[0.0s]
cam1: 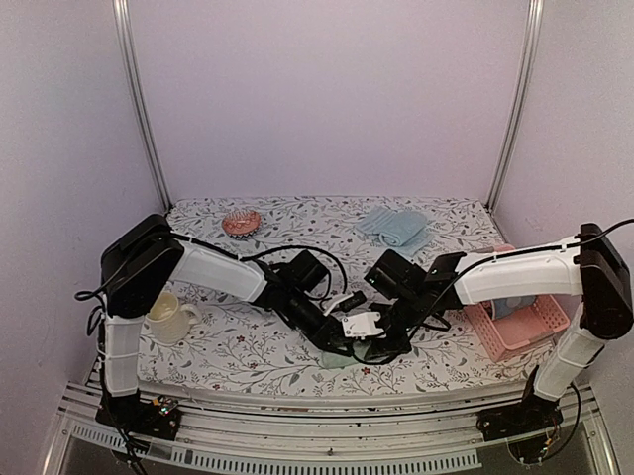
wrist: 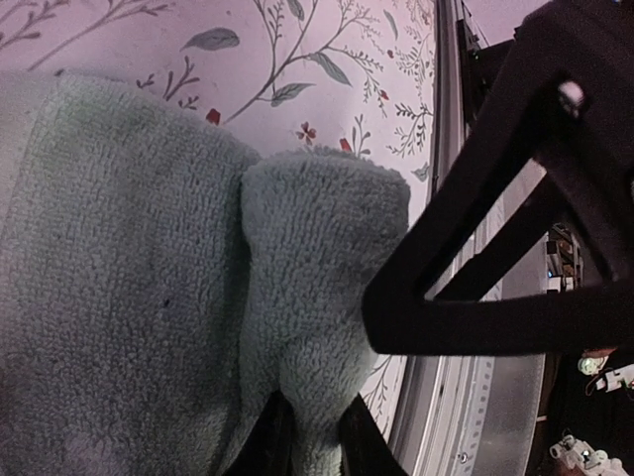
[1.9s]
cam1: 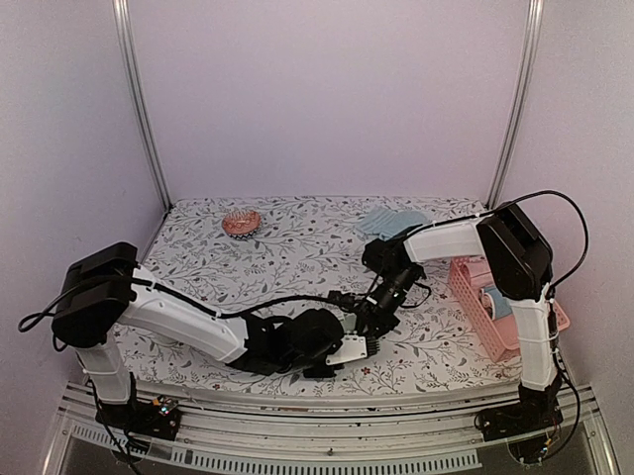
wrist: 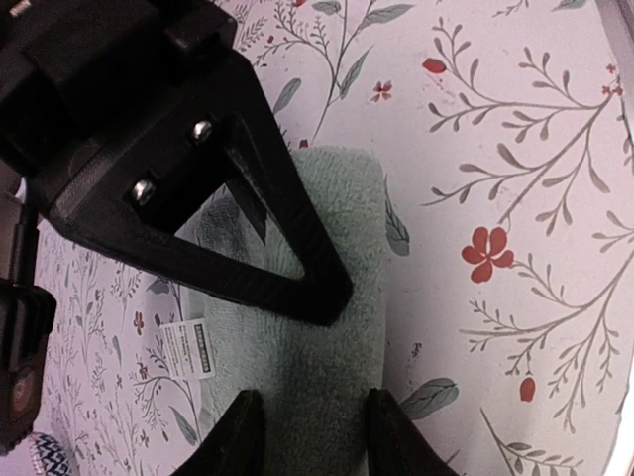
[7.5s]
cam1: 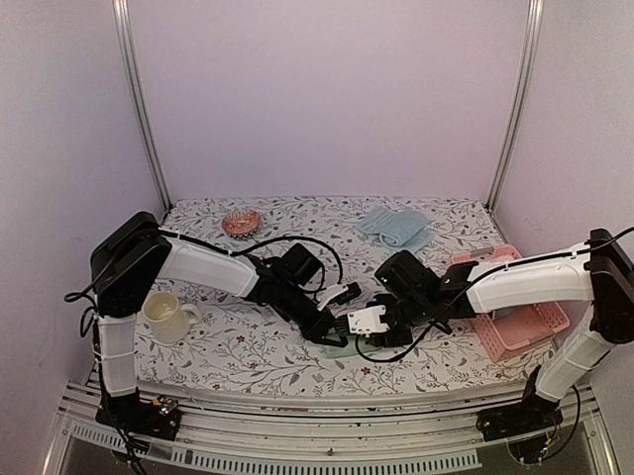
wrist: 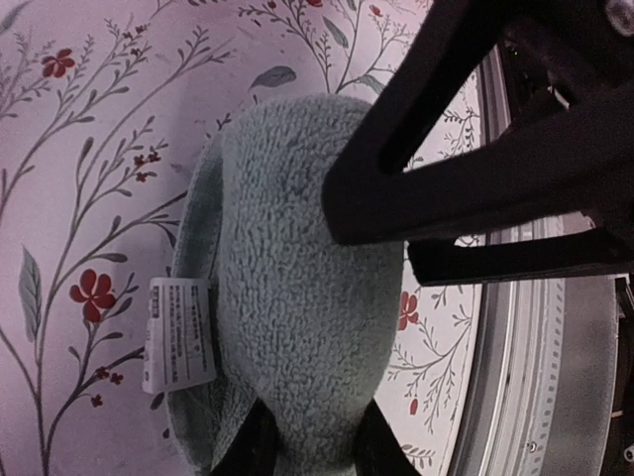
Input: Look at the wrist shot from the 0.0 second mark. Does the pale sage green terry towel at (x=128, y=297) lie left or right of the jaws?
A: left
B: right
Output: A
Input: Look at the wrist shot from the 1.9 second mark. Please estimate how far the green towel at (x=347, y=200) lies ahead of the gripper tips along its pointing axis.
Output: 1.2 in
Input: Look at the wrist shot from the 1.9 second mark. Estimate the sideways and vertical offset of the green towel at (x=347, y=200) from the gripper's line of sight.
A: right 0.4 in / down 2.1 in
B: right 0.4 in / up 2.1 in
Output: B
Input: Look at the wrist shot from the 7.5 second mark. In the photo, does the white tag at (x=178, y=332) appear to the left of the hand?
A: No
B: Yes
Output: B
